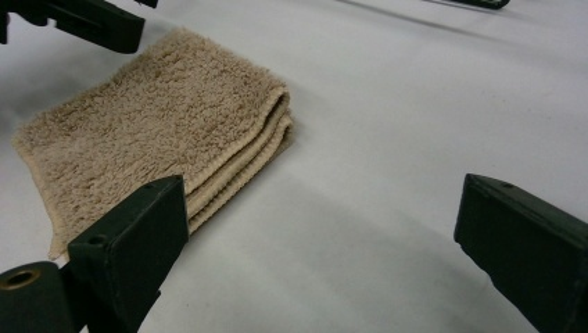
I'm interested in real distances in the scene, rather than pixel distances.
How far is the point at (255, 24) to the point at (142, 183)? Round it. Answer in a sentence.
The actual distance between the point at (255, 24) and the point at (142, 183) is close to 14 cm.
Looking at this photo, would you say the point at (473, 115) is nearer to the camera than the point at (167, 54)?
yes
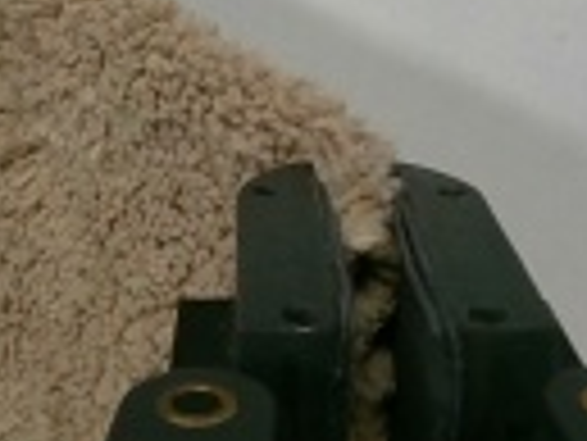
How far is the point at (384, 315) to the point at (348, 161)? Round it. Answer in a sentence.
The actual distance between the point at (384, 315) and the point at (348, 161) is close to 3 cm.
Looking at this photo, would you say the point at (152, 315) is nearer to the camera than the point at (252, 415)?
no
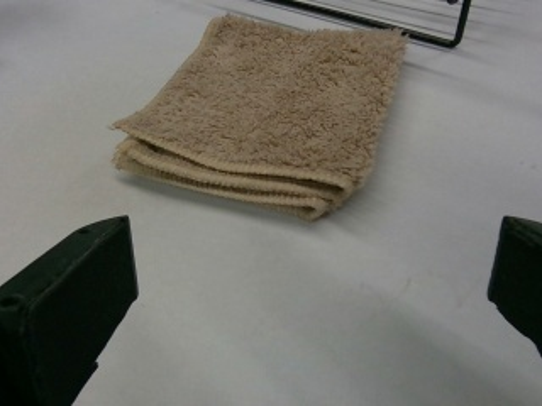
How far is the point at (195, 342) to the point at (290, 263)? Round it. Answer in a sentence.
The actual distance between the point at (195, 342) and the point at (290, 263) is close to 5 cm.
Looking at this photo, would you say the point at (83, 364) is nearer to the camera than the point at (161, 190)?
yes
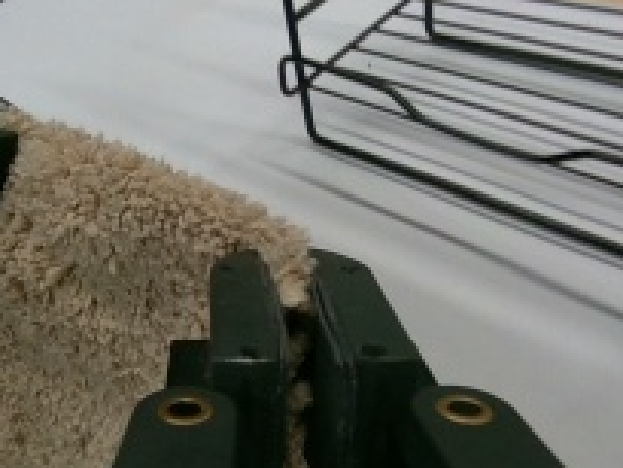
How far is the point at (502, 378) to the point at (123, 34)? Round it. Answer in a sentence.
The actual distance between the point at (502, 378) and the point at (123, 34) is close to 35 cm.
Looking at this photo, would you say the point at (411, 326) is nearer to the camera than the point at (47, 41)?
yes
